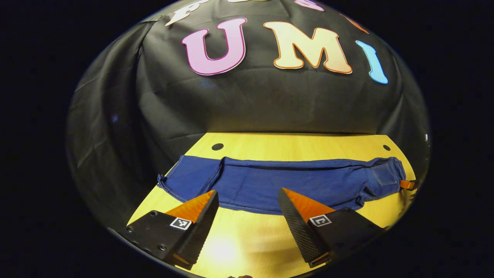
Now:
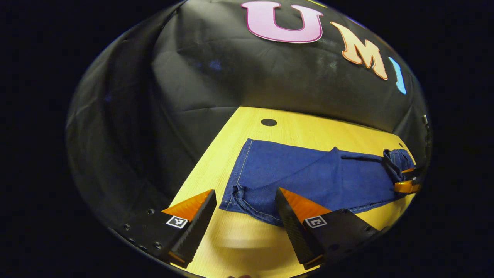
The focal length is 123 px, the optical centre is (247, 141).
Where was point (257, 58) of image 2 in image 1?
[203, 94]
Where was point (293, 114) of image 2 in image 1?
[244, 134]
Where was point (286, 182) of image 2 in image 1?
[197, 192]
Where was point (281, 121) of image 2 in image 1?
[229, 143]
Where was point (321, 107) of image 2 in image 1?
[268, 124]
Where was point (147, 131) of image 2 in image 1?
[146, 155]
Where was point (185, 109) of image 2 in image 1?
[169, 138]
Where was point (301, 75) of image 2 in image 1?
[239, 101]
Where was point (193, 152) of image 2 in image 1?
hidden
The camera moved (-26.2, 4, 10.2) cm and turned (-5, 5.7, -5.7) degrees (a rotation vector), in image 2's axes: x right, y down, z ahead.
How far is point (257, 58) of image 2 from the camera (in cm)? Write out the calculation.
Same point in image 1: (203, 94)
Lens distortion: too large to triangulate
Depth: about 35.9 cm
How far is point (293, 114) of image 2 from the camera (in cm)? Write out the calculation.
Same point in image 1: (244, 134)
Lens distortion: too large to triangulate
Depth: about 48.2 cm
